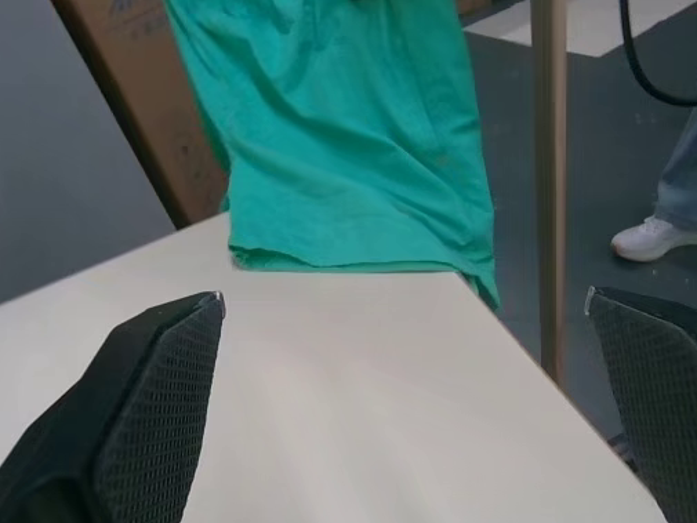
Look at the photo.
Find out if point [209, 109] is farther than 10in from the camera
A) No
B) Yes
B
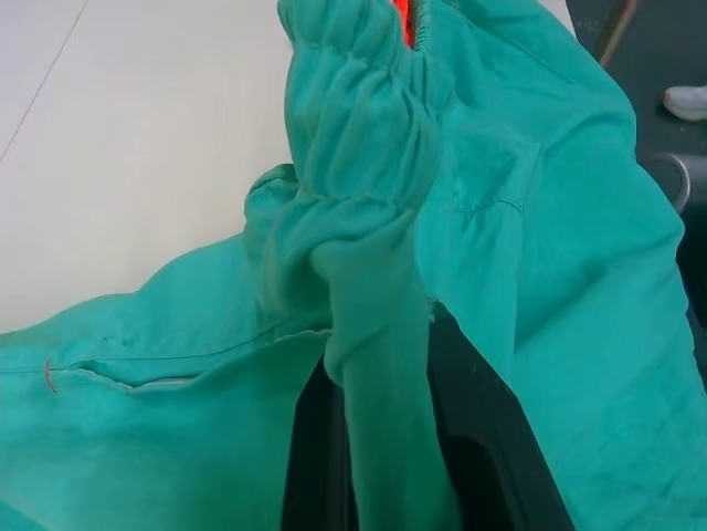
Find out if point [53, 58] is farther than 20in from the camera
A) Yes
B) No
B
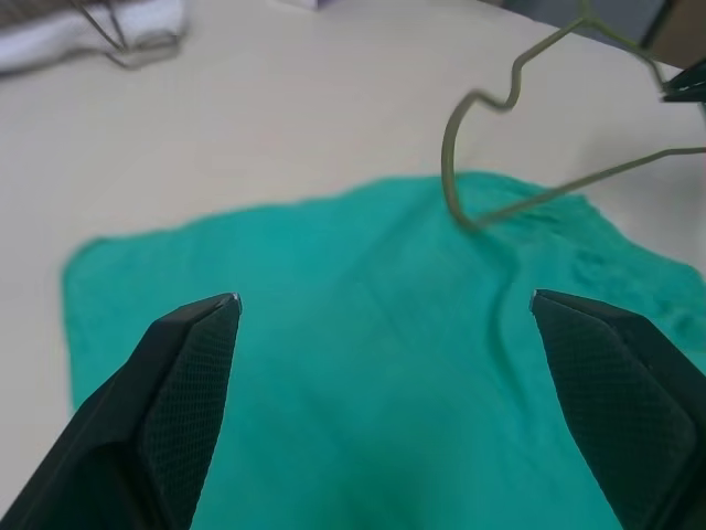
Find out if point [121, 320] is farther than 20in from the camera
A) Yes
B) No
B
